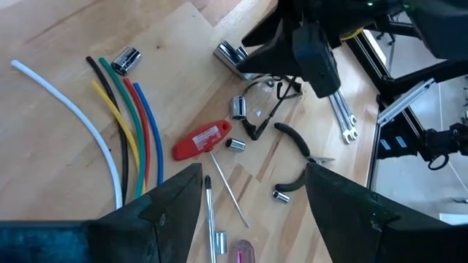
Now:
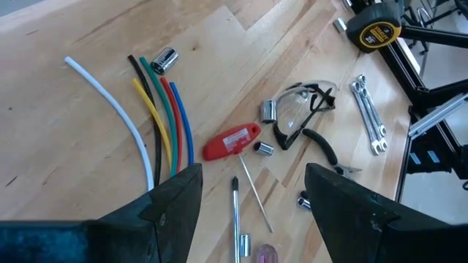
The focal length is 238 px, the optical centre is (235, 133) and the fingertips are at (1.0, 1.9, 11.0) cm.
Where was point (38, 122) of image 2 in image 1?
out of view
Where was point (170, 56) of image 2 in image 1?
[132, 56]
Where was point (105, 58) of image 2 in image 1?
[60, 61]
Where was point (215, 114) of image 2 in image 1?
[183, 114]
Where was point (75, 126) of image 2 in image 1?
[30, 134]
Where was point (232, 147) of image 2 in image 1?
[203, 146]
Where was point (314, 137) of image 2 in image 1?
[287, 131]
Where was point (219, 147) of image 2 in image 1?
[188, 147]
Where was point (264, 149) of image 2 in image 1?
[236, 145]
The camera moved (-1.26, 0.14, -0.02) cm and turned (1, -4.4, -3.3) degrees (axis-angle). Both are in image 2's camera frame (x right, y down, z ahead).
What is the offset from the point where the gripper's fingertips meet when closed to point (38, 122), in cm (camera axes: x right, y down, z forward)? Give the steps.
Match in image 1: out of view, so can't triangulate
Estimated depth ≈ 17.5 cm
Right of the camera ≈ -14.7 cm
Down from the camera ≈ -0.8 cm
From the fingertips = (right, down, depth) - fingertips = (-14.7, -0.8, 17.5) - (1.0, 1.9, 11.0) = (-15.7, -2.7, 6.5) cm
Between the fingers? no
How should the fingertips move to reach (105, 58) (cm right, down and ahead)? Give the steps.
Match in image 1: (60, 61)
Lens distortion: small
Without the rotation = (60, 61) rotated by (-1, 4.4, 3.3) degrees = (91, 60)
Shift in x = 91 - 105 = -14 px
Pixels from centre = 91 - 235 = -144 px
Depth = (focal length × move right - pixels from centre × move ahead) / shift = (238 × (-1.26) - (-144) × (-0.02)) / (-14) = (-299.88 - 2.88) / (-14) = -302.76 / (-14) = 21.6 cm
Right of the camera = (x - centre x) × depth / focal length = (105 - 235) × 21.6 / 238 = -11.8 cm
Down from the camera = (y - centre y) × depth / focal length = (58 - 133) × 21.6 / 238 = -6.8 cm
From the fingertips = (right, down, depth) - fingertips = (-11.8, -6.8, 21.6) - (1.0, 1.9, 11.0) = (-12.8, -8.7, 10.6) cm
Between the fingers? no
